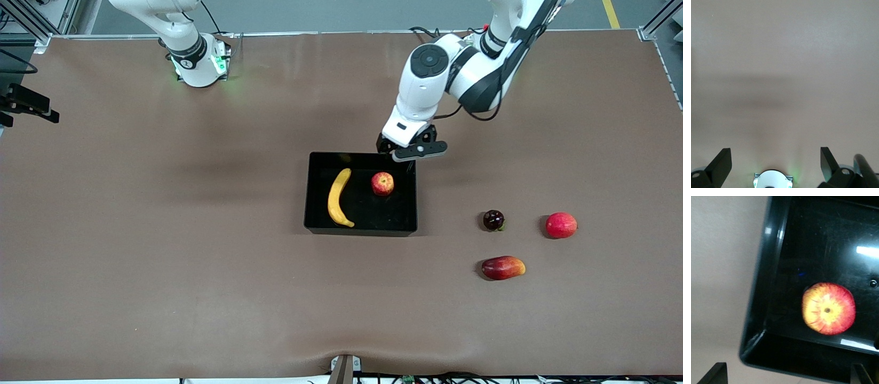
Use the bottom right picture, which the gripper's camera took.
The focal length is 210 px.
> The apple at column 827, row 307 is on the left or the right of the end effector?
right
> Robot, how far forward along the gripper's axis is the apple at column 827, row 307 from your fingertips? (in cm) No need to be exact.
10cm
